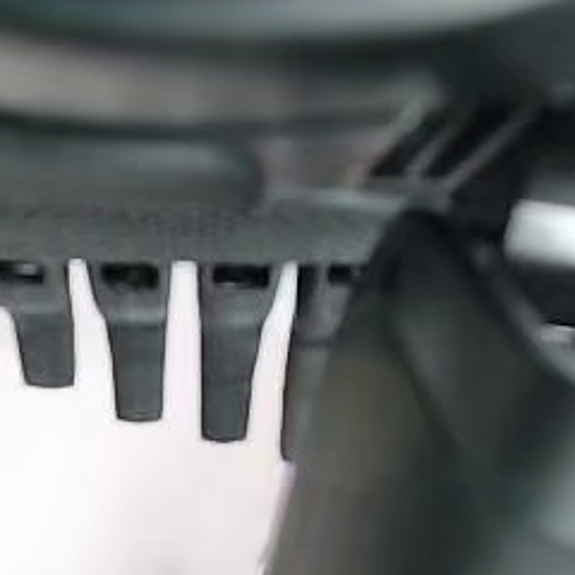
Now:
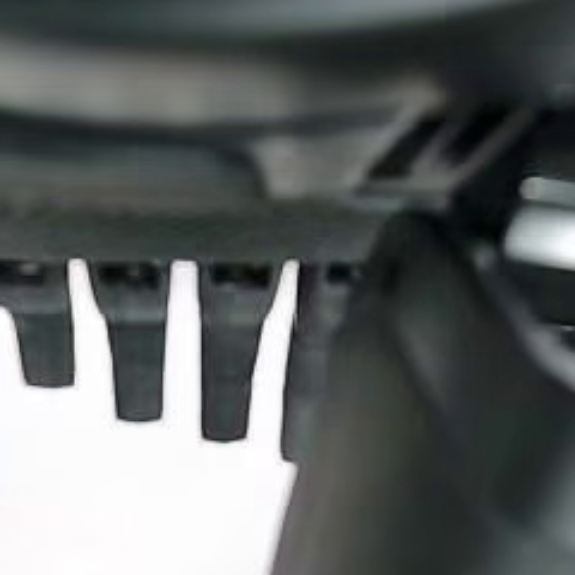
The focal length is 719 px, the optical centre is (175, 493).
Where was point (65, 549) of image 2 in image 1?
out of view
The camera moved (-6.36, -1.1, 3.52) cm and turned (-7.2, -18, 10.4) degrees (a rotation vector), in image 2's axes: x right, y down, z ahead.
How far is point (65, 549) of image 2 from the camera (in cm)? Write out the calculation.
In image 1: out of view, so can't triangulate
Depth ≈ 95.6 cm
